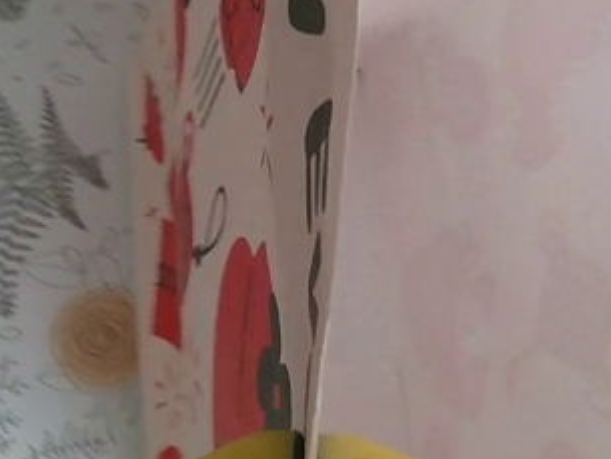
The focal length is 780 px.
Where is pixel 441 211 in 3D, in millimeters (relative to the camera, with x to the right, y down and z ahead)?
(55, -8, 320)

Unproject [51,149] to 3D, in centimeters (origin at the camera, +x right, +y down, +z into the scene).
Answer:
(-10.6, -3.3, 32.1)

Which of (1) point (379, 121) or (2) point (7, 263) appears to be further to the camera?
(1) point (379, 121)

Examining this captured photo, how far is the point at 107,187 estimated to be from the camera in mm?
326

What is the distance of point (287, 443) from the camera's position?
0.285ft

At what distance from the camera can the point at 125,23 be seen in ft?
1.100

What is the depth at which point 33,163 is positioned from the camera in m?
0.318

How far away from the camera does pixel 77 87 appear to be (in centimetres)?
32.7

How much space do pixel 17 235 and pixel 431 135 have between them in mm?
174

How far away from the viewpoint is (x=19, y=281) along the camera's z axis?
1.024 feet

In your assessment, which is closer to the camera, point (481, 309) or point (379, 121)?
point (481, 309)

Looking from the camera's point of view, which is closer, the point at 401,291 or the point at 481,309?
the point at 481,309

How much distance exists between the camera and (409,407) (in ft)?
1.053

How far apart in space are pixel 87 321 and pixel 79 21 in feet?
0.419

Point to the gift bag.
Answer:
(267, 185)

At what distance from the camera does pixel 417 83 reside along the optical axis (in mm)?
321

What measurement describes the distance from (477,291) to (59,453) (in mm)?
177

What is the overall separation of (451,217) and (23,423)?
0.619 feet
